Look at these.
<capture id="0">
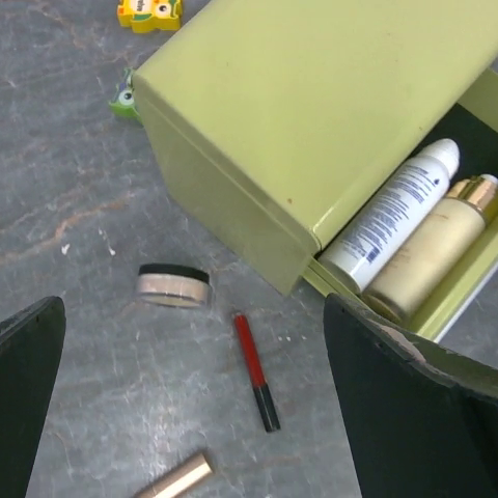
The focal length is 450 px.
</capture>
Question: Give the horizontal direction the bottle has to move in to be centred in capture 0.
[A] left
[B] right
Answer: [A] left

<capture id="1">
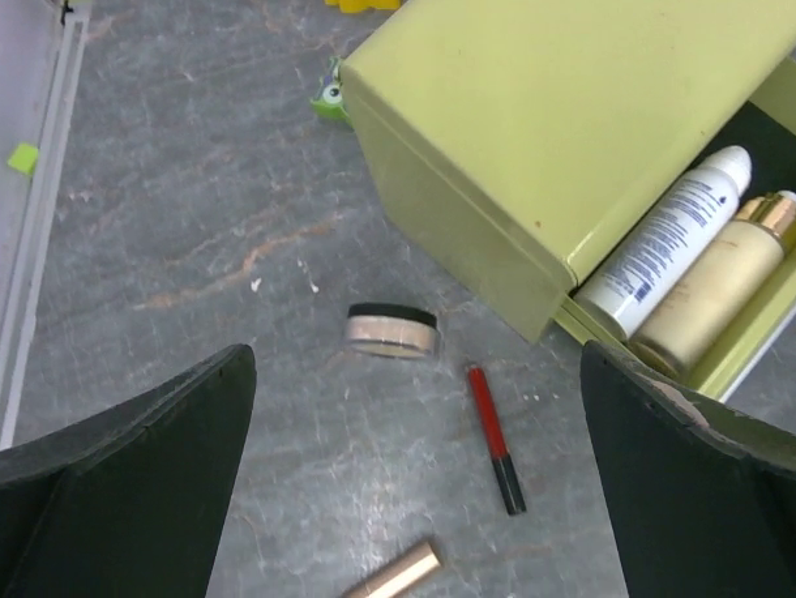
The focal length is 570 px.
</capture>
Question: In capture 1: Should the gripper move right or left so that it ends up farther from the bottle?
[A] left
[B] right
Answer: [A] left

